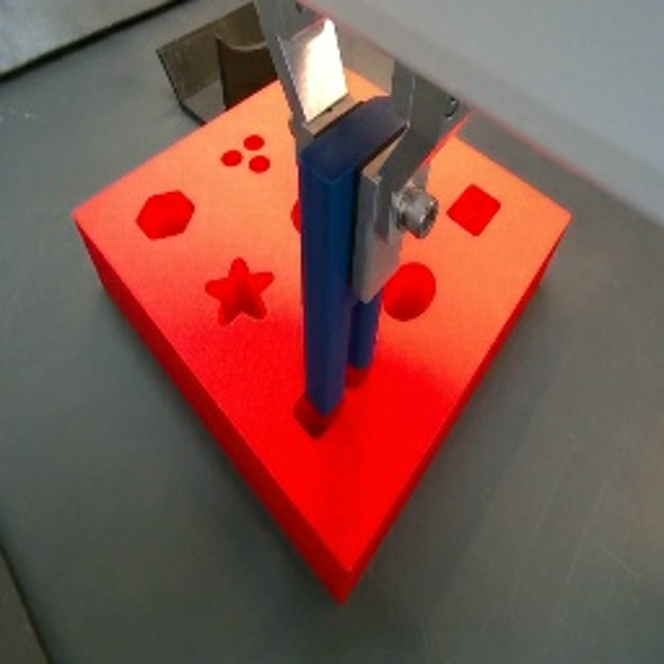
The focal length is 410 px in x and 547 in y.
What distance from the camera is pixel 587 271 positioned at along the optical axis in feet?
1.03

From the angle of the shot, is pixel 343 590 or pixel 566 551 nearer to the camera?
pixel 343 590

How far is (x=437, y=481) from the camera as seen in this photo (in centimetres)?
22.9

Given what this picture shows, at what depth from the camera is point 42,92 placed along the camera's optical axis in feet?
1.31

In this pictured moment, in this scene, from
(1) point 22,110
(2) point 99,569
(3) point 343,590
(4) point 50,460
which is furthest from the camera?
(1) point 22,110

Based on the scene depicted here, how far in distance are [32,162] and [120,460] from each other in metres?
0.25

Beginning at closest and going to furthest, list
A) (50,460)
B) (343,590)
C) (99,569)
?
(343,590) < (99,569) < (50,460)

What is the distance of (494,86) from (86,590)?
0.23 metres

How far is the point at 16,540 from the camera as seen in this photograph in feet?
0.68

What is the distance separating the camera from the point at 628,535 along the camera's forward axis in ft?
0.72

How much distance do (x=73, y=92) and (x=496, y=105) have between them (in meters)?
0.46

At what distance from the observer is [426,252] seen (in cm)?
24.3

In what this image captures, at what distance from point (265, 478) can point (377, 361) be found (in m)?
0.07

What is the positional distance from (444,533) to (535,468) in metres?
0.07

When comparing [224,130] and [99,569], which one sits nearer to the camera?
[99,569]

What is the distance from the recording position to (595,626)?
0.20m

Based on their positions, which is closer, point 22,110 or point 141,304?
point 141,304

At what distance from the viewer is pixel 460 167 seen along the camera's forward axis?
0.935 ft

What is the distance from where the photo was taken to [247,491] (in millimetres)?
222

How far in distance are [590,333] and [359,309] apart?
20.7 centimetres

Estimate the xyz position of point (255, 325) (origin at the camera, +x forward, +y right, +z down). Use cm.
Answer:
(21.3, -3.6, -0.4)

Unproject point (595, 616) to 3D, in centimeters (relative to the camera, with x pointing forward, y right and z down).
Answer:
(20.0, 13.5, 10.5)

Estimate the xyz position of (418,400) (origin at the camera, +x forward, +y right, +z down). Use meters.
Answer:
(0.197, 0.046, 0.024)
